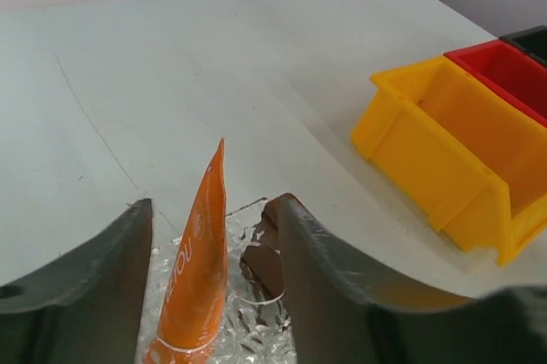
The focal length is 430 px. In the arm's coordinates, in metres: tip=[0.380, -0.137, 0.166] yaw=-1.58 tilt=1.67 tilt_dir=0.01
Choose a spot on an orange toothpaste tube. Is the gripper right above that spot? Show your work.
Orange toothpaste tube: pixel (179, 351)
Where the gripper would land: (212, 203)
Gap right in the image ≈ -0.001 m
Gap up in the image ≈ -0.022 m
Image right, in the arm's axes = (cos(yaw), sin(yaw)) = (cos(-1.58), sin(-1.58)) = (-0.009, -1.000)
Image up, in the arm's axes = (-sin(yaw), cos(yaw)) = (1.000, -0.009)
Move = gap right × image right + gap up × image up = -0.001 × (-0.009, -1.000) + (-0.022) × (1.000, -0.009) = (-0.022, 0.001) m
Target = tip + move = (0.380, -0.137) + (-0.022, 0.001) = (0.358, -0.136) m
Distance to move = √((-0.022)² + 0.001²) = 0.022 m
Lined up (within 0.02 m)? 0.022 ≥ 0.02, so no
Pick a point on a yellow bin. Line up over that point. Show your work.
Yellow bin: pixel (485, 170)
Where the gripper would land: (212, 203)
Gap right in the image ≈ 0.222 m
Gap up in the image ≈ 0.119 m
Image right, in the arm's axes = (cos(yaw), sin(yaw)) = (cos(-1.58), sin(-1.58)) = (-0.009, -1.000)
Image up, in the arm's axes = (-sin(yaw), cos(yaw)) = (1.000, -0.009)
Move = gap right × image right + gap up × image up = 0.222 × (-0.009, -1.000) + 0.119 × (1.000, -0.009) = (0.117, -0.223) m
Target = tip + move = (0.380, -0.137) + (0.117, -0.223) = (0.497, -0.360) m
Distance to move = √(0.117² + (-0.223)²) = 0.252 m
Lined up before moving (within 0.02 m)? 0.252 ≥ 0.02, so no
